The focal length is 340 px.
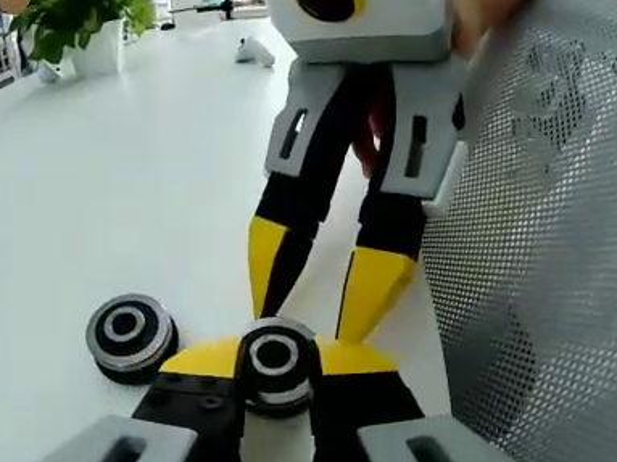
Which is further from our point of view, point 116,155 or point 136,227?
point 116,155

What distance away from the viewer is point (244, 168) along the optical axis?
0.279 metres

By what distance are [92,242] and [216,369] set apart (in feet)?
0.541

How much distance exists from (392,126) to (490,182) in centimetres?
10.3

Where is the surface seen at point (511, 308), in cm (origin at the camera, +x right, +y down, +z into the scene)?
(10.6, 4.4, 15.3)

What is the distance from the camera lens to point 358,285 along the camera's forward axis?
5.06 inches

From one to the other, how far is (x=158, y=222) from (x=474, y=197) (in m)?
0.213

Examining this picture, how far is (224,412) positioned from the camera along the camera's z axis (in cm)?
7.1

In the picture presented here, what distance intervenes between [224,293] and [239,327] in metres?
0.024

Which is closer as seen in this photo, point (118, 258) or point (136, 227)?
point (118, 258)

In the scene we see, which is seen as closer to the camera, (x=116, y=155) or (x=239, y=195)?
(x=239, y=195)

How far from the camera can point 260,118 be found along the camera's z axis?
36.9 cm

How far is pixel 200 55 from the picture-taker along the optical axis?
715 millimetres

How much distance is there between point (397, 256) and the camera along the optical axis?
0.407 ft

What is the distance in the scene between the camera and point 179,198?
24.4cm

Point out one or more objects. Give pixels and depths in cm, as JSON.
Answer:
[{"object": "small metal wheel", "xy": [276, 361], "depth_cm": 12.8}]

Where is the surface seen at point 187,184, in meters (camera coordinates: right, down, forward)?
(-0.097, -0.036, 0.259)

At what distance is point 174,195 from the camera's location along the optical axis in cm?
24.6
